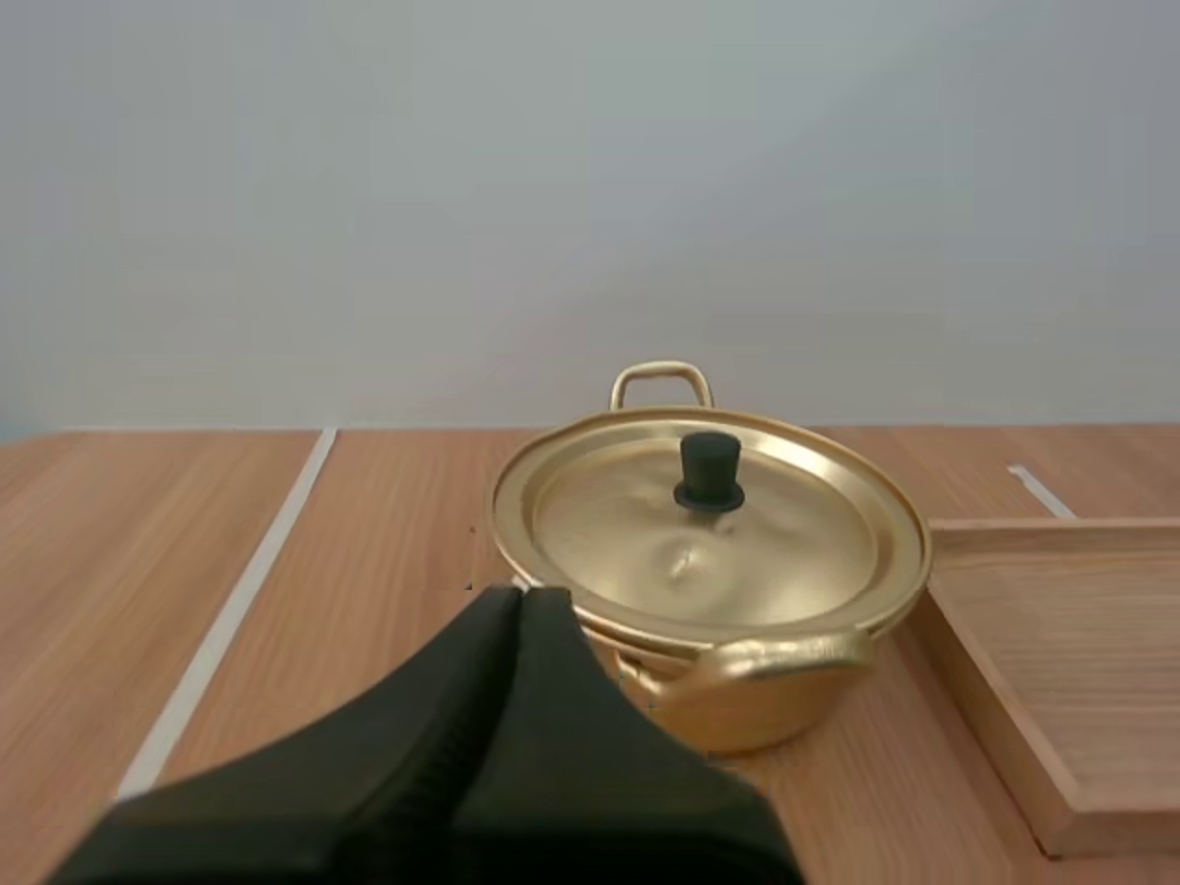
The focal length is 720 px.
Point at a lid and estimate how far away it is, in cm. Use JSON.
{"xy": [697, 526], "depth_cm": 26.8}
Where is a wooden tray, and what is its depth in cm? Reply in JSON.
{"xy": [1046, 622], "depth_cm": 32.4}
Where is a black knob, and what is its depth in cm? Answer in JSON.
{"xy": [710, 452], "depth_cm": 26.9}
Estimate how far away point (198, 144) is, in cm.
39.7
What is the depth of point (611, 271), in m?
0.445
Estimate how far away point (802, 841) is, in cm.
24.0
